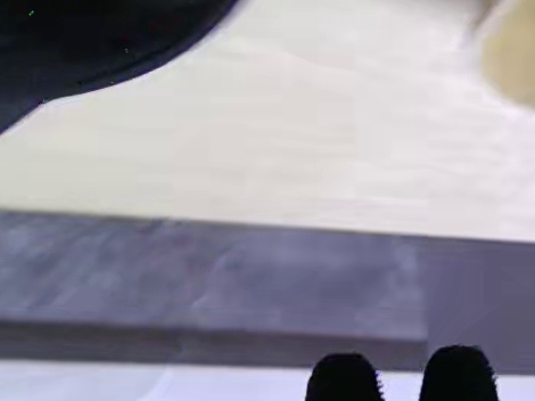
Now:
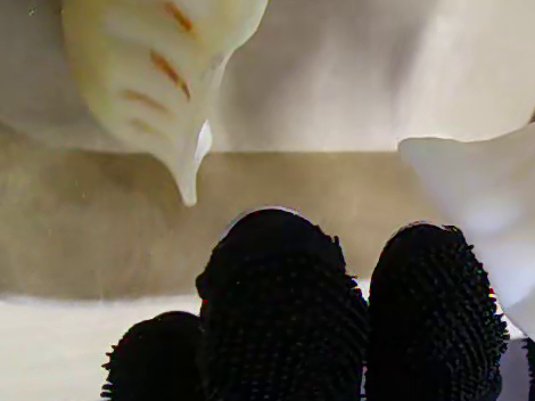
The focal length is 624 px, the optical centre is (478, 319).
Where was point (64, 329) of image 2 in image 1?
[290, 139]
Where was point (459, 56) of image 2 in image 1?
out of view
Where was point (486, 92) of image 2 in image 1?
out of view
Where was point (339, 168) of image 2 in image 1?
out of view
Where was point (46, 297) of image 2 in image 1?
[508, 94]
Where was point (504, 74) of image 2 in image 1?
out of view
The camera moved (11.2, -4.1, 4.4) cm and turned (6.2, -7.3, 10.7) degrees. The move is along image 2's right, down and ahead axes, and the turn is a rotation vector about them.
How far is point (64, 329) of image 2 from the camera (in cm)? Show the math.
Match in image 1: (290, 139)
Lens distortion: small
Without the rotation = (290, 139) rotated by (-6.2, 7.3, -10.7) degrees = (355, 243)
Parallax in x = 355 - 64 = 291 px
Pixels from centre = 355 - 478 = -123 px
Depth = (focal length · move right - pixels from centre · move ahead) / parallax = (624 · 11.2 - (-123) · 4.4) / 291 = (6988.8 - (-541.2)) / 291 = 7530 / 291 = 25.9 cm
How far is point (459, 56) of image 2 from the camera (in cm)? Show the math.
Match in image 1: out of view, so can't triangulate
Depth by eye ≈ 15.7 cm
